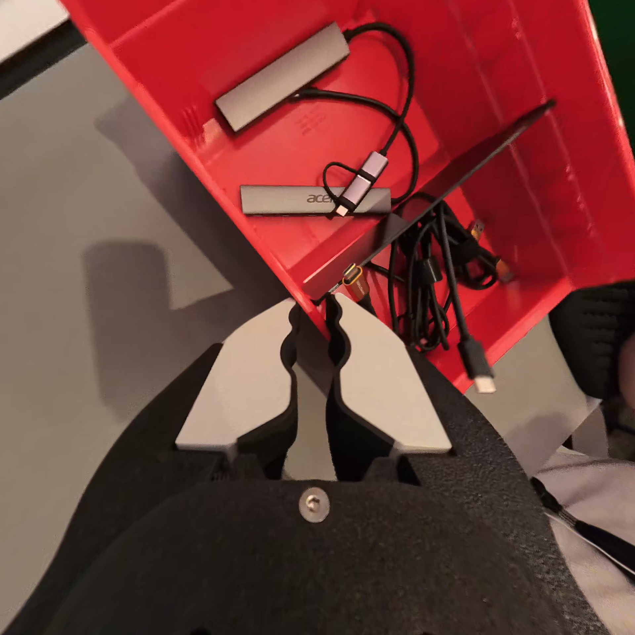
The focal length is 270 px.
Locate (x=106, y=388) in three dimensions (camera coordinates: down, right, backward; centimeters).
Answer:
(5.2, -15.4, -19.5)

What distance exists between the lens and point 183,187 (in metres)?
0.191

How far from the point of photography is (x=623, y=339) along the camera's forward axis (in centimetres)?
31.5

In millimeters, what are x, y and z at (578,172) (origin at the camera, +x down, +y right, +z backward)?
(-93, 167, -171)

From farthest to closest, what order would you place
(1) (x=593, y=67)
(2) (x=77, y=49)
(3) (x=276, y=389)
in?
(2) (x=77, y=49) > (1) (x=593, y=67) > (3) (x=276, y=389)

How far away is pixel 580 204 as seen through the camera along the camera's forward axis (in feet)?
0.591

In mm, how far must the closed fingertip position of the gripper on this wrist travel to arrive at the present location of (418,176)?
151

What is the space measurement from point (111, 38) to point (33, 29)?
114 mm

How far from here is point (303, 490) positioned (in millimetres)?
51

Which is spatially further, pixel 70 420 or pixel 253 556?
pixel 70 420

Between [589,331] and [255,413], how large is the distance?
39.4cm

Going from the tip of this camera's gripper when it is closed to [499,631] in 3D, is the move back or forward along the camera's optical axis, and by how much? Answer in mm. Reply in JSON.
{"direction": "back", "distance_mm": 107}

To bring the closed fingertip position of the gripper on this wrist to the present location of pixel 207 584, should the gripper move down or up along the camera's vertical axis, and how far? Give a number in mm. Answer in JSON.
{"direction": "down", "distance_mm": 49}

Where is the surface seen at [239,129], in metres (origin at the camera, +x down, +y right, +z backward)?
(-0.122, -0.050, -0.172)

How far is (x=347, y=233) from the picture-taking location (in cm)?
21.1

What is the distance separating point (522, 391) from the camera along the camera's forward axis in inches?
12.22

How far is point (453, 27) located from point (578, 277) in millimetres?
198

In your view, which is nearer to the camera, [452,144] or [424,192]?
[424,192]

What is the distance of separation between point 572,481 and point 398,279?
391mm

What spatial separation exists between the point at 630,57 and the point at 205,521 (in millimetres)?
363

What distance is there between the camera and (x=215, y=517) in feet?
0.155

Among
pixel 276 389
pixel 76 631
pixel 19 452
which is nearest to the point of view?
pixel 76 631

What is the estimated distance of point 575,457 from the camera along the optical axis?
386 millimetres

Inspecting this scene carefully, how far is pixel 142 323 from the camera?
19.6 cm

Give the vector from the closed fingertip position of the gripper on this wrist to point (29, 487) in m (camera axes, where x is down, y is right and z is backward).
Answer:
(0.130, -0.204, -0.046)

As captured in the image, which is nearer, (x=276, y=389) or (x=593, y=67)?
(x=276, y=389)

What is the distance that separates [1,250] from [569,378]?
54.8 centimetres
